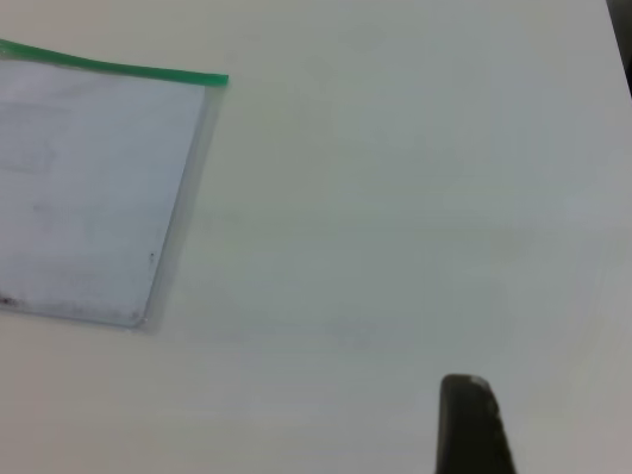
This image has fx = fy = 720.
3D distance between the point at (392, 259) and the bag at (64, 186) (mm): 252
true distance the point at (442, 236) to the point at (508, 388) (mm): 123
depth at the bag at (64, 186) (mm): 552
